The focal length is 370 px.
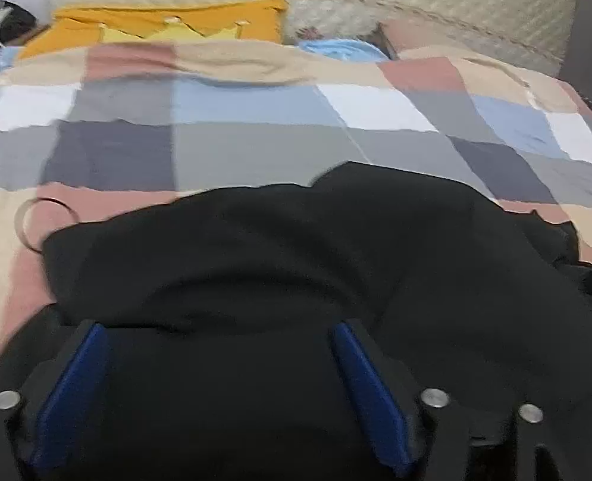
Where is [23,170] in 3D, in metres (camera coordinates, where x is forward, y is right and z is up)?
(0.366, -0.346, 0.089)

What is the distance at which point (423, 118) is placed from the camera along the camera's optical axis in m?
0.620

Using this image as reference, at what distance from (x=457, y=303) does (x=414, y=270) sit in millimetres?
25

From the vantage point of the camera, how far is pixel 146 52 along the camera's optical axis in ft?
1.901

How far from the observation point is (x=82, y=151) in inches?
16.20

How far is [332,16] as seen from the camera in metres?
0.883

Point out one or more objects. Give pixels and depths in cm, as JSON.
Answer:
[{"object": "checked quilt", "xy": [121, 144], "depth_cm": 43.5}, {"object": "black padded jacket", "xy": [287, 263], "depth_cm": 14.8}, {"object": "pillow", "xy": [168, 22], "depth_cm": 67.9}]

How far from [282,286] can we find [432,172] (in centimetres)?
42.5

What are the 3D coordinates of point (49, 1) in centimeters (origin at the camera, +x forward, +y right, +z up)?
(71.1, -68.6, 71.1)

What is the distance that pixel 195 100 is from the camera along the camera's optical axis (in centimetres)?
55.0

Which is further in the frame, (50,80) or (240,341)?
(50,80)

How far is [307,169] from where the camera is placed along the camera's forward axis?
457 mm

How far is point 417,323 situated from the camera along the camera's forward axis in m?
0.142

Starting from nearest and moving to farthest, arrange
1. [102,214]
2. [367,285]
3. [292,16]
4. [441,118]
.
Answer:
[367,285], [102,214], [441,118], [292,16]

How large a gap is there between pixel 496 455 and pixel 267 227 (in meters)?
0.124

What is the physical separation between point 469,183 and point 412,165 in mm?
96

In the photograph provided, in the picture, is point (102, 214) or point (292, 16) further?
point (292, 16)

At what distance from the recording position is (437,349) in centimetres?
13.4
